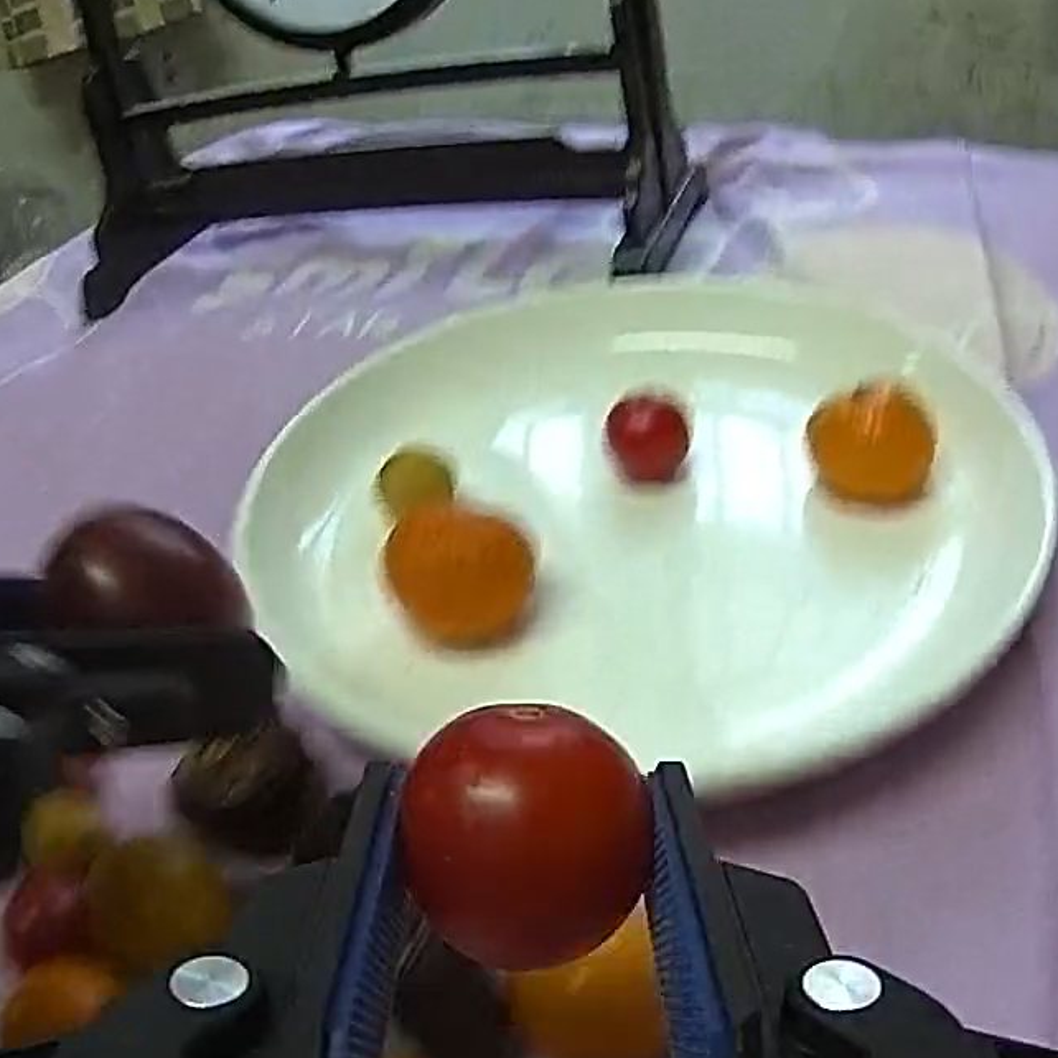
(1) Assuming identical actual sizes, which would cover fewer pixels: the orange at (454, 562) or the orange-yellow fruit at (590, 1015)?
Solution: The orange
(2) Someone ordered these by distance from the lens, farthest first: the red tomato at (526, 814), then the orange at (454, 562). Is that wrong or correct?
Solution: Wrong
